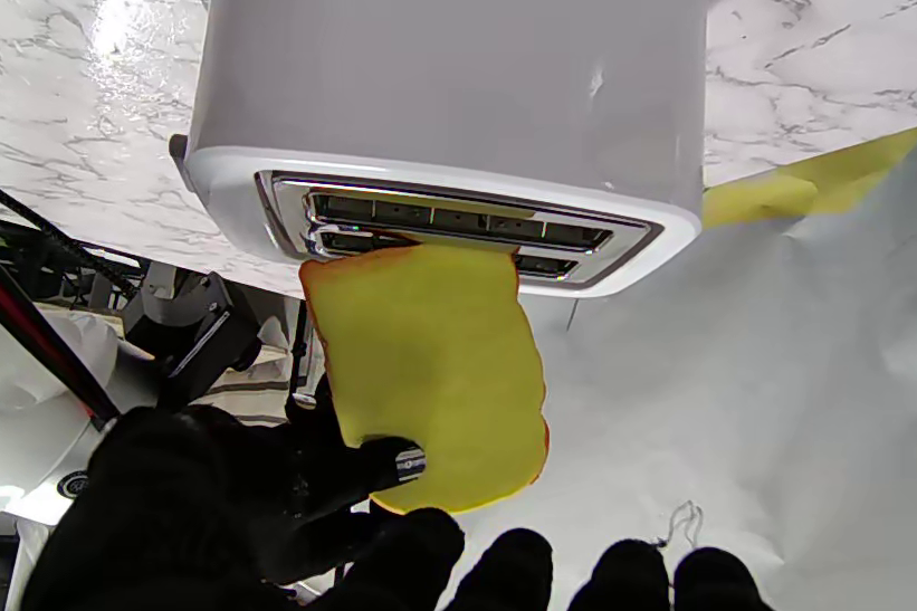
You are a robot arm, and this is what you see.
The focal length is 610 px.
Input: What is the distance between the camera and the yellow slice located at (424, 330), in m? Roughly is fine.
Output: 0.29 m
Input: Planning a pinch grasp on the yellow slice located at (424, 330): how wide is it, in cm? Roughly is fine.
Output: 10 cm
